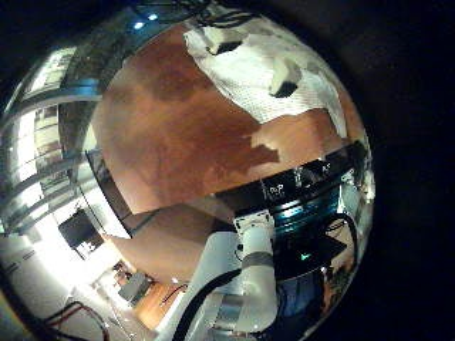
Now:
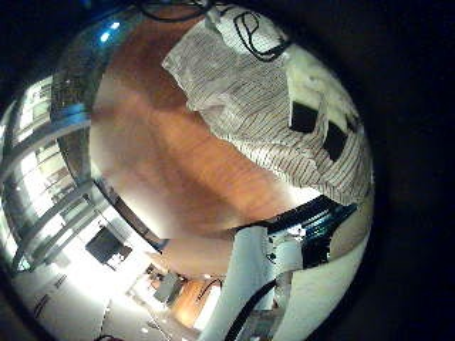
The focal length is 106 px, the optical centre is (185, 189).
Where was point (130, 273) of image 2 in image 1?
[98, 265]
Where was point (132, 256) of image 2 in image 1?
[103, 249]
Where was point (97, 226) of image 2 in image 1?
[74, 208]
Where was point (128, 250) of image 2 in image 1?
[100, 241]
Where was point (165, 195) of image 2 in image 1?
[148, 160]
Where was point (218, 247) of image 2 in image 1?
[189, 250]
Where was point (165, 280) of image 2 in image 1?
[133, 279]
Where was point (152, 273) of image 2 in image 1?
[121, 270]
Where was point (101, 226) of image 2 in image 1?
[78, 209]
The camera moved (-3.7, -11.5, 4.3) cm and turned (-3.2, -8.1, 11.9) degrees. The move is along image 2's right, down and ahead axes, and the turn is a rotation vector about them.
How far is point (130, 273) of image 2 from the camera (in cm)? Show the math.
In image 1: (98, 265)
Lens distortion: too large to triangulate
Depth by eye ≈ 472.5 cm
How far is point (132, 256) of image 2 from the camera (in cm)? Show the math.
In image 1: (103, 249)
Lens distortion: too large to triangulate
Depth by eye ≈ 511.7 cm
